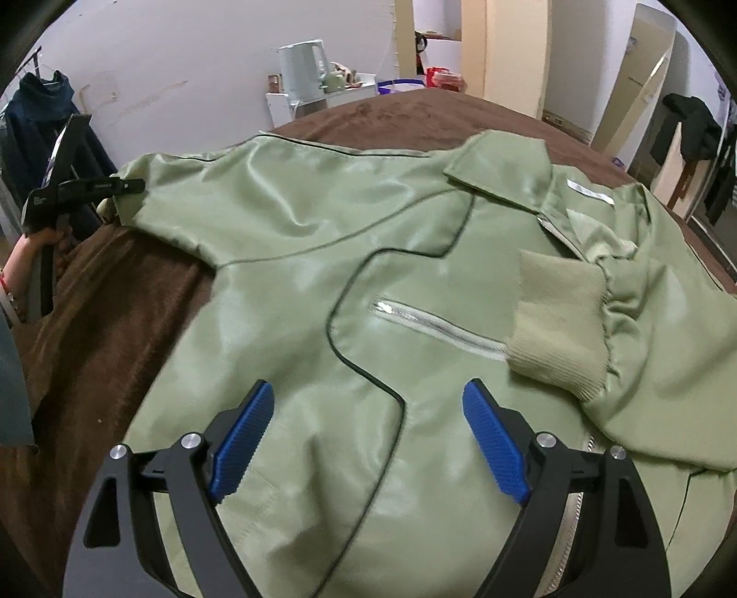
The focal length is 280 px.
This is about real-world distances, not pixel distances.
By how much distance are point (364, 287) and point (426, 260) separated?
0.048 m

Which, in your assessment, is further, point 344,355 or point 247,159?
point 247,159

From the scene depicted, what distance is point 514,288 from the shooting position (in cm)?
17.6

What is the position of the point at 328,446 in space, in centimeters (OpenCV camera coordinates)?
(-2.0, 7.2, 13.5)

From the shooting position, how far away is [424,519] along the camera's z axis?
110 mm

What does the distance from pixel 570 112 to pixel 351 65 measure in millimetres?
1574

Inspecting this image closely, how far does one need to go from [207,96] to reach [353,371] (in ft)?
4.224

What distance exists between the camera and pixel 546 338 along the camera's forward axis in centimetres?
13.3

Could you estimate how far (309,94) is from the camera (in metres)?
0.837

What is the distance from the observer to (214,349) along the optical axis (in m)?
0.156

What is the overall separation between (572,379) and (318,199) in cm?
24.0

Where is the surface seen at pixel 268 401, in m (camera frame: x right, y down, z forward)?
(-0.039, 0.037, 0.105)

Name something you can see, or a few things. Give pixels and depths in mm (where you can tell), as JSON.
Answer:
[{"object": "silver pocket zip", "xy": [433, 327], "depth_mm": 168}, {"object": "light green jacket", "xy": [295, 257], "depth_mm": 198}, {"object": "brown blanket", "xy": [115, 322]}, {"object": "ribbed cuff", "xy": [557, 322], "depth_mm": 139}]

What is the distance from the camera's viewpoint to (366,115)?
1.186ft

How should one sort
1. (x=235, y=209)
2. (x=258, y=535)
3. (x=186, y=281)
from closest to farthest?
(x=258, y=535)
(x=186, y=281)
(x=235, y=209)

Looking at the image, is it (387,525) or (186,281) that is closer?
(387,525)

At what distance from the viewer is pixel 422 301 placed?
0.178 metres

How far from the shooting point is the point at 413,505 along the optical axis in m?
0.115
